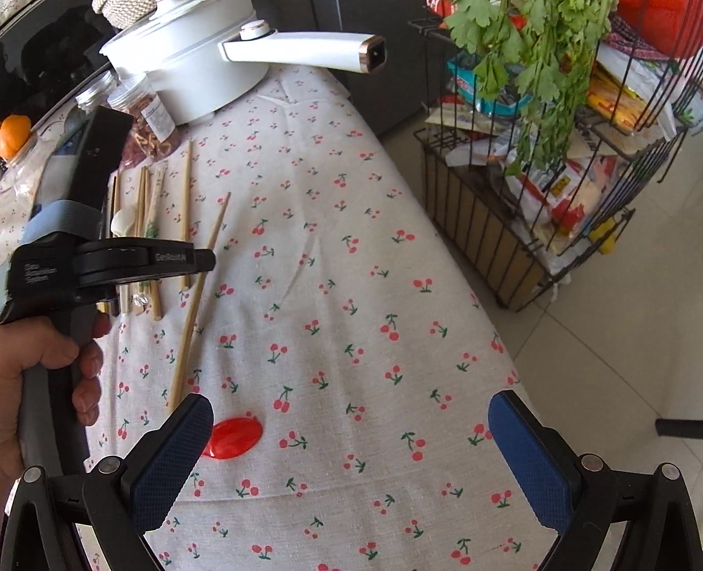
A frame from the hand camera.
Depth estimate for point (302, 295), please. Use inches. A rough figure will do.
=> About 9 in
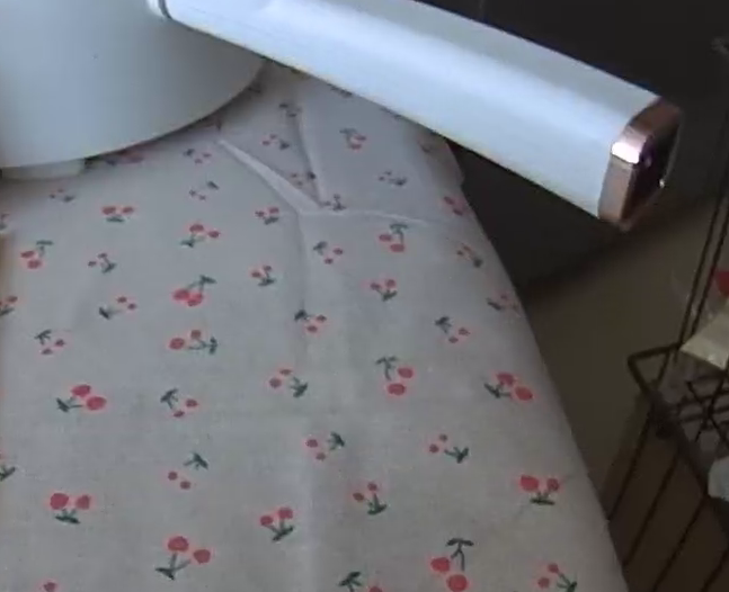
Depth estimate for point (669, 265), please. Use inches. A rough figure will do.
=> About 33 in
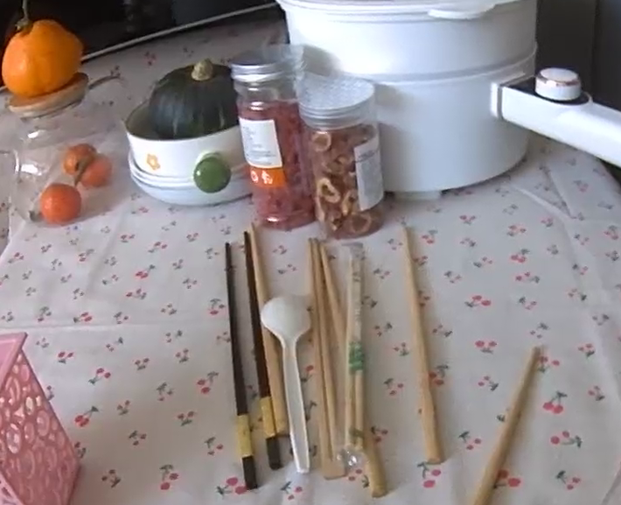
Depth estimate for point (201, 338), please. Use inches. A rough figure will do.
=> About 18 in
